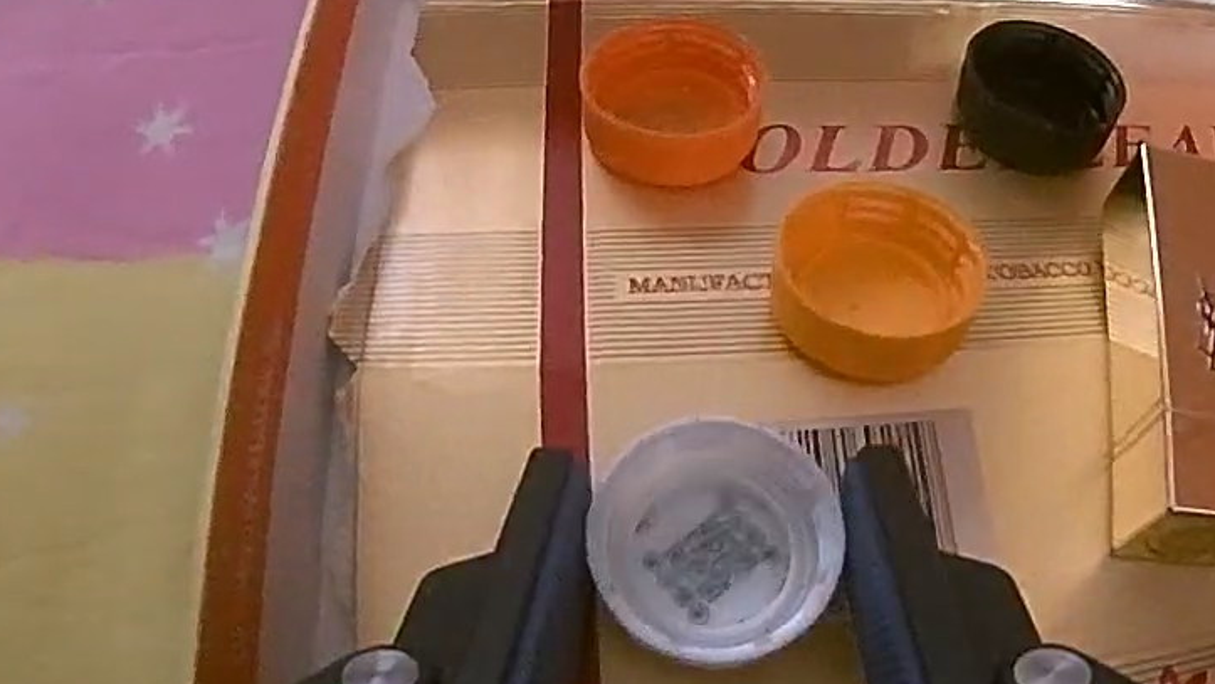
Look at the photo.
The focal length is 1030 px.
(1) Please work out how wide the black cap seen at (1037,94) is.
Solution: approximately 2.9 centimeters
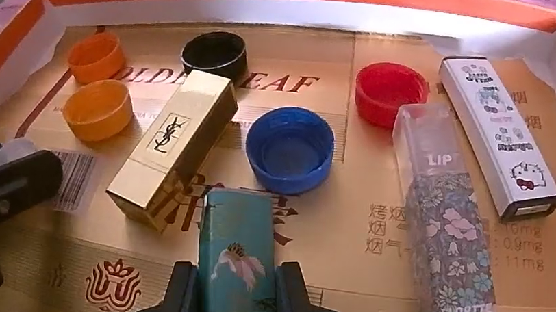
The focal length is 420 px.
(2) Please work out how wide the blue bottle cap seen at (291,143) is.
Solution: approximately 3.0 centimeters
